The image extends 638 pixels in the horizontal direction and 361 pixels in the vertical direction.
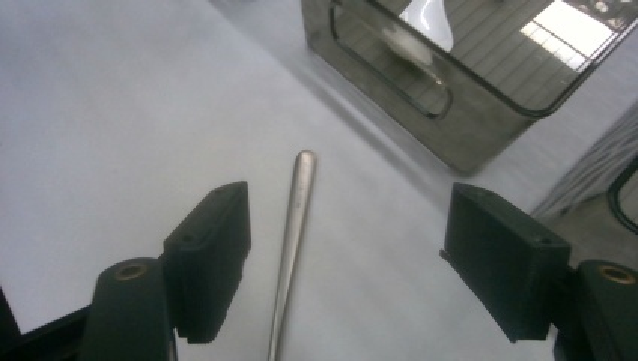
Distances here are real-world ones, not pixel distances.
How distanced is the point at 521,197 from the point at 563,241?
146 mm

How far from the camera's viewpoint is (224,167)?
211 millimetres

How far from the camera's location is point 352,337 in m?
0.175

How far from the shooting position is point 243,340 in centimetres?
17.7

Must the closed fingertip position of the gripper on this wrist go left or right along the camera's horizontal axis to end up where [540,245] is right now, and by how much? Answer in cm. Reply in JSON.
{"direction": "right", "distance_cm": 3.6}

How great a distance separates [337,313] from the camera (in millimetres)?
179

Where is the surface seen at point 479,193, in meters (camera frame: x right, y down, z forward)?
(0.044, 0.004, 0.090)

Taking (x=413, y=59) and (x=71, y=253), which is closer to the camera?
(x=413, y=59)

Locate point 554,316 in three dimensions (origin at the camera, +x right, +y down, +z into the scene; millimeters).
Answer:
(49, 28, 67)

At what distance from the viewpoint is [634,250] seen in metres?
0.117

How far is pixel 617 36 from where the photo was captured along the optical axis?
0.671 ft

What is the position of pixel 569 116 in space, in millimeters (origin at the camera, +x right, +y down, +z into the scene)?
(162, -41, 210)

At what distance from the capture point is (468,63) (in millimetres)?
224

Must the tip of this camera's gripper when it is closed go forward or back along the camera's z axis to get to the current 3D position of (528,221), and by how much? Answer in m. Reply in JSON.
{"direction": "back", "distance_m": 0.038}

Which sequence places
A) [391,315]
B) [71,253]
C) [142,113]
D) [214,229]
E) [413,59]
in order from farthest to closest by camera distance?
[142,113], [71,253], [391,315], [413,59], [214,229]

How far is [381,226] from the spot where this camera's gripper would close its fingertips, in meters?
0.088

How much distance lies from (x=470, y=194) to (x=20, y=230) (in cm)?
25.9

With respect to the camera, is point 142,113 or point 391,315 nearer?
point 391,315

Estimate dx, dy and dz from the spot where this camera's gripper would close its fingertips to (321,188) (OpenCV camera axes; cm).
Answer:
(-0.7, -0.1, 9.1)

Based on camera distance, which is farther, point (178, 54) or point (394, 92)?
point (178, 54)

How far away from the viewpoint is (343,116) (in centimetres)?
21.8

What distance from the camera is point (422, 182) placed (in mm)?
201

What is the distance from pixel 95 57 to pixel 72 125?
58 millimetres

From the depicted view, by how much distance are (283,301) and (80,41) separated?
25.2cm

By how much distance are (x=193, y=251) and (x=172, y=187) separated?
0.159 m

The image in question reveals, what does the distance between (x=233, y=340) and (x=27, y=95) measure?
0.233m

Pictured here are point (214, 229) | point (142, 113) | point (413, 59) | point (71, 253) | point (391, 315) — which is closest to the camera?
point (214, 229)
